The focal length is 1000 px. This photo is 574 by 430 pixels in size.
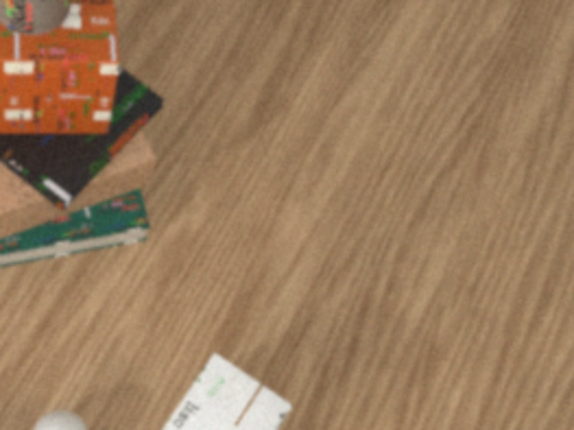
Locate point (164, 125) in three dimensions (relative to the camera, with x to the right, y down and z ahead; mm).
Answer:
(-105, -77, 862)

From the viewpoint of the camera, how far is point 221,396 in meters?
0.697

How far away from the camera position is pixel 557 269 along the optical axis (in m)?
0.899

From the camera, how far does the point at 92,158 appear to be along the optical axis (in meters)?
0.742

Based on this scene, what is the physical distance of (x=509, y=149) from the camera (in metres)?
0.940

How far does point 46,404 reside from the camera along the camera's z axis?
740mm

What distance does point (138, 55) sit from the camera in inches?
34.80

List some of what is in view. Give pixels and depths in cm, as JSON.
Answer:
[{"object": "box", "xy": [20, 66], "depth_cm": 65.5}]

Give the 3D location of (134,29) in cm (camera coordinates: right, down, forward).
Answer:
(-13.6, -16.5, 89.4)

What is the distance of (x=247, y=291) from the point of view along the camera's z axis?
818mm

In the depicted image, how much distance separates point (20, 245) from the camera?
0.759m
